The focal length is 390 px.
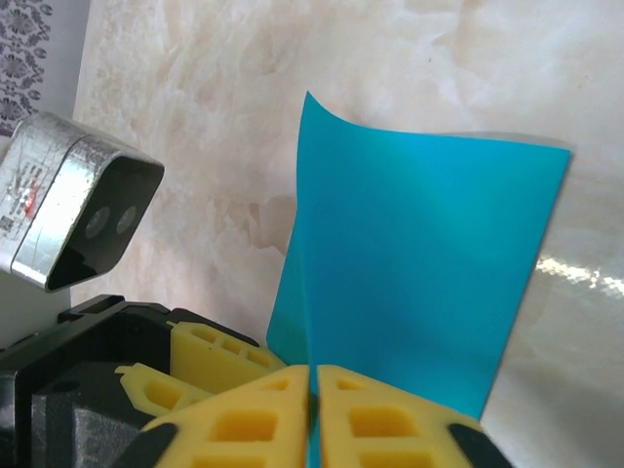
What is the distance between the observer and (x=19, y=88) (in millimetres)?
526

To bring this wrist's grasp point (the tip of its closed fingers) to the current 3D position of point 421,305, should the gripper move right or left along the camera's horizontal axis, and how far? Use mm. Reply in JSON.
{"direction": "right", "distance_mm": 32}

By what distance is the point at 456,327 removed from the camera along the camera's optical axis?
0.108 metres

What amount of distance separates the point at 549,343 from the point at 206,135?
0.204 meters

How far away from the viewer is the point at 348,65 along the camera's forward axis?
0.489ft

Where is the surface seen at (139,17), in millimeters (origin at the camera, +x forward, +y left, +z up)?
(346, 158, 202)

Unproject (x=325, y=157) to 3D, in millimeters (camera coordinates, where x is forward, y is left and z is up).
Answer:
(148, -5, 31)

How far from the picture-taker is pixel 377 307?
0.127 m

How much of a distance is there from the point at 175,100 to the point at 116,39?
7.93 inches

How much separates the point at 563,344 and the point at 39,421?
12.6 centimetres

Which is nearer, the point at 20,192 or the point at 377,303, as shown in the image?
the point at 20,192

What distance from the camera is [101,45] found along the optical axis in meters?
0.440

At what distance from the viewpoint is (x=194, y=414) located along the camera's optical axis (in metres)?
0.066

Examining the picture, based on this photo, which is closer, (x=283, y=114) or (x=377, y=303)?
(x=377, y=303)

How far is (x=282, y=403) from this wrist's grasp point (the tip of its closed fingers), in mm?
24

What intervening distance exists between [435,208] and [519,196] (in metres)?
0.024

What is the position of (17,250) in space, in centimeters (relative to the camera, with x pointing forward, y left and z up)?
(9.2, 7.2, -0.3)

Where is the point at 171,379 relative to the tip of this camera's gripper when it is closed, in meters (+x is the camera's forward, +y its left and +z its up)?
(0.015, 0.041, -0.005)

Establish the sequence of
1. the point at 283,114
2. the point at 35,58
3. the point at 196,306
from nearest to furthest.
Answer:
the point at 283,114 < the point at 196,306 < the point at 35,58

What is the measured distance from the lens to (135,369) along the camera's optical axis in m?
0.107

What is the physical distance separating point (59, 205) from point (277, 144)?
0.104 m

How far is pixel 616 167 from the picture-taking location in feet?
0.285

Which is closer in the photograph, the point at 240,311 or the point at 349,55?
the point at 349,55

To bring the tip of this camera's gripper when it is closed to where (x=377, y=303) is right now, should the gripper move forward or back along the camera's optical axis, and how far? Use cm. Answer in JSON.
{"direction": "forward", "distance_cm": 3.4}

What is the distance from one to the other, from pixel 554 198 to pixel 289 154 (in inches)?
4.26

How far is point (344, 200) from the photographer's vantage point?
140mm

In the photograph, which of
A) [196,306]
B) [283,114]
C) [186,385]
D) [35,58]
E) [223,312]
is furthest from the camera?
[35,58]
